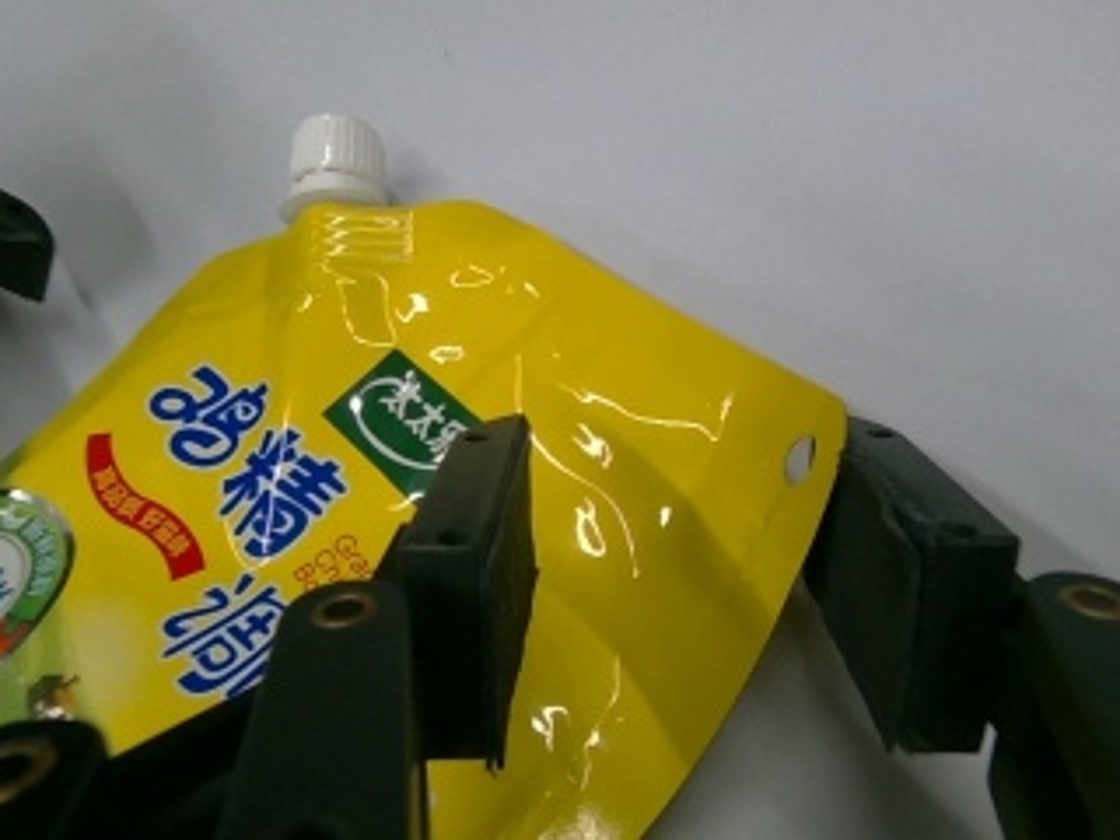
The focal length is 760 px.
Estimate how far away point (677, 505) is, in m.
0.11
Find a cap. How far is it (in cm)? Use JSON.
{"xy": [334, 141], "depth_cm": 15.9}
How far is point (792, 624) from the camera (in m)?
0.11
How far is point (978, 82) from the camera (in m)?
0.14
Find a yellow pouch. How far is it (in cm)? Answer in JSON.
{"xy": [78, 596], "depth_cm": 13.4}
